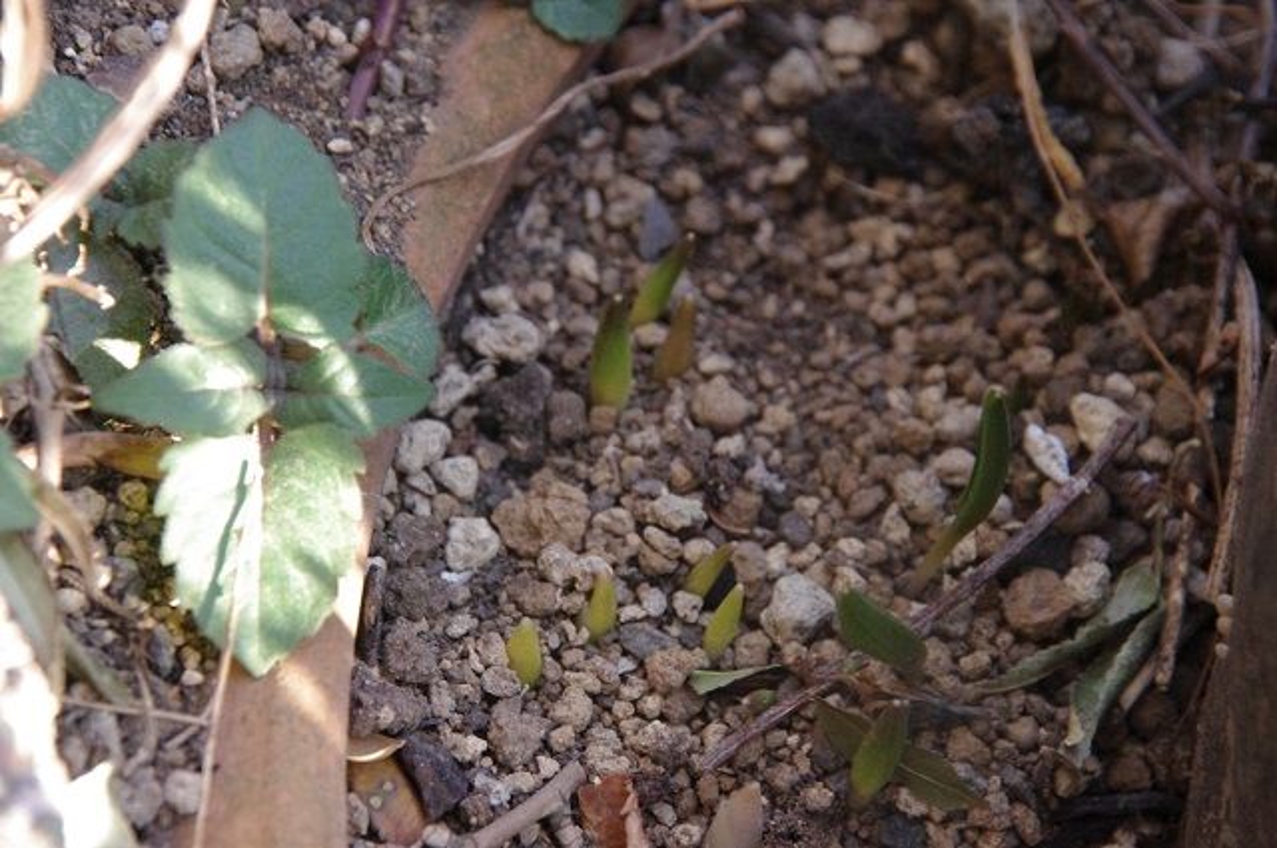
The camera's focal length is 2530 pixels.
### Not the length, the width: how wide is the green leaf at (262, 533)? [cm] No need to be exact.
Approx. 4 cm.

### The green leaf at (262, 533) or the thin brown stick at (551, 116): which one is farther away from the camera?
The thin brown stick.

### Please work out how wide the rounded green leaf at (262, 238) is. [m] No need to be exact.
Approx. 0.04 m.

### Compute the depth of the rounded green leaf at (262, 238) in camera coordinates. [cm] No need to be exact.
Approx. 48 cm.

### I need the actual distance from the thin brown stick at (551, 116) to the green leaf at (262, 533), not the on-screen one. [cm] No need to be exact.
Approx. 14 cm.

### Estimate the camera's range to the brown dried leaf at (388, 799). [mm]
Approx. 494 mm.

